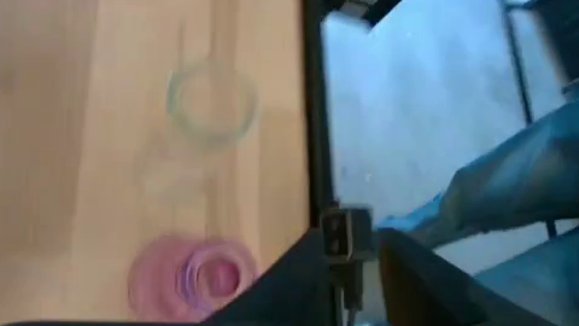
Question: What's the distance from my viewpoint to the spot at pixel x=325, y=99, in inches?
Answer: That's 16 in.

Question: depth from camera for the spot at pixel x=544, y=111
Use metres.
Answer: Approximately 1.98 m.

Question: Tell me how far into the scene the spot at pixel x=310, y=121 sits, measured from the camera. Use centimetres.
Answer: Depth: 39 cm.

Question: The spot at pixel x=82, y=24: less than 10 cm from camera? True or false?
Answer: False

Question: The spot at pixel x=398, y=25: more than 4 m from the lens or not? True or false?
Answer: False

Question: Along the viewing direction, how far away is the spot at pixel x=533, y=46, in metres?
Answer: The spot at pixel x=533, y=46 sits about 2.11 m away.

